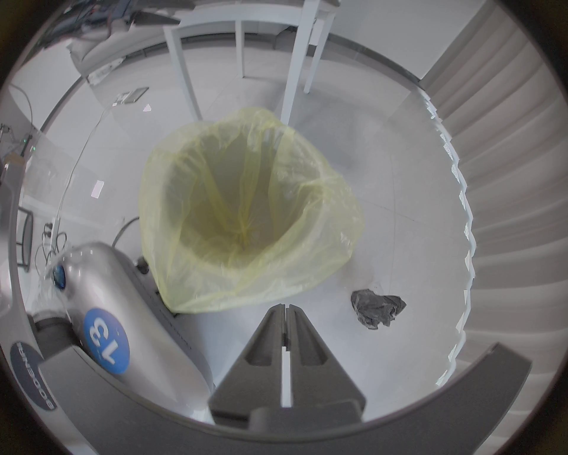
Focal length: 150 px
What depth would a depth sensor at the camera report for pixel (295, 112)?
Roughly 52.5 centimetres.
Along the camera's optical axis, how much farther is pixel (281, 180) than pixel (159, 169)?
Roughly 7.6 centimetres.
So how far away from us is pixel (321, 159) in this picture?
Roughly 19.9 centimetres.
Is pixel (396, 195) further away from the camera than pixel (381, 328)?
Yes.
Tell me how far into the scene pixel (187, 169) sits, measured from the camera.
Roughly 18.3 centimetres.
